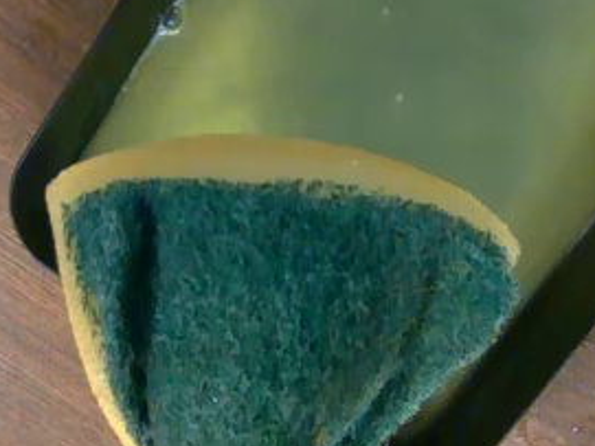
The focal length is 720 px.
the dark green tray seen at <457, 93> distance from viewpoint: 273 millimetres
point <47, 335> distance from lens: 275 millimetres
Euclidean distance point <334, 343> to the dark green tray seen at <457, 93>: 211 millimetres
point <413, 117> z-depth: 273 millimetres
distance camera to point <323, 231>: 78 millimetres
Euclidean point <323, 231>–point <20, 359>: 234 millimetres
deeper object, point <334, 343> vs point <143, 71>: point <143, 71>
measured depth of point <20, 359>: 275 millimetres
